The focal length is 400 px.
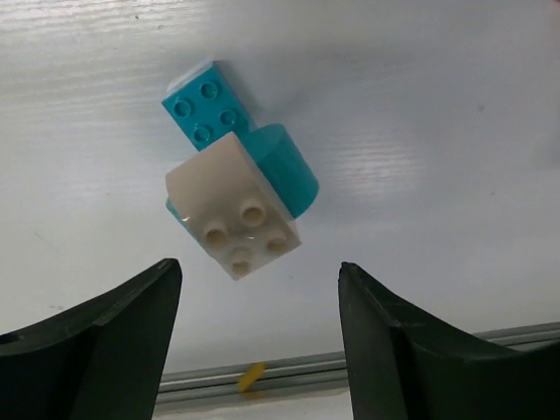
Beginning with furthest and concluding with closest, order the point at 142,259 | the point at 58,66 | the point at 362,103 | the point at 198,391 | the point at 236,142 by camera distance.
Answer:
the point at 198,391 → the point at 142,259 → the point at 362,103 → the point at 58,66 → the point at 236,142

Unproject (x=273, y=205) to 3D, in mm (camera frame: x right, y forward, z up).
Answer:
(-2, 142, 2)

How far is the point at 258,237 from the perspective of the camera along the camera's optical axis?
147 mm

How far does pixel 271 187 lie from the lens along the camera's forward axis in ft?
0.520

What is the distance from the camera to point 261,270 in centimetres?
27.6

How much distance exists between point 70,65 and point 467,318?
33.3 centimetres

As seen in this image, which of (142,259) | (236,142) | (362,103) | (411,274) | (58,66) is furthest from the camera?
(411,274)

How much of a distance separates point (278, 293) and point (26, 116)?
19.2 cm

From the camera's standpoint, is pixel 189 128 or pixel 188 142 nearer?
pixel 189 128

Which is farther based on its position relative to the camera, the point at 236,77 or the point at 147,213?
the point at 147,213

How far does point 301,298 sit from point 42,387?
0.792ft

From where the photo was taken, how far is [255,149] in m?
0.165

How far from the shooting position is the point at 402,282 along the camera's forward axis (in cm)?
29.8

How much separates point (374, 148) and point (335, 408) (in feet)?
0.810

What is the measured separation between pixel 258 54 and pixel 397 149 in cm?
10.0

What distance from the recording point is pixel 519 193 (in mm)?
271

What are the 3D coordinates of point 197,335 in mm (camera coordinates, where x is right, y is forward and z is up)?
(-64, 301, -97)

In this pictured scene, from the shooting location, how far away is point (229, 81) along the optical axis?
212 mm

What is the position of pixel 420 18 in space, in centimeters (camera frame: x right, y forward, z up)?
(7.3, 20.9, 9.9)

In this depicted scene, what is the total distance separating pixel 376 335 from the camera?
0.302ft

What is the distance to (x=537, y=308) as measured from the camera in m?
0.331

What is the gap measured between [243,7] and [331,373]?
28.7 centimetres

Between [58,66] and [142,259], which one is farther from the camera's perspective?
[142,259]
